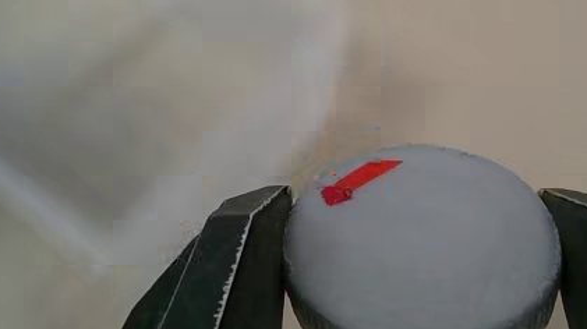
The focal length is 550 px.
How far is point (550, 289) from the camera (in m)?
0.083
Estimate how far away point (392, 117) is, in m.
0.192
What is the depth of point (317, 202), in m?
0.098
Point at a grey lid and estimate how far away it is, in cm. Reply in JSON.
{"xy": [423, 258], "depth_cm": 8.5}
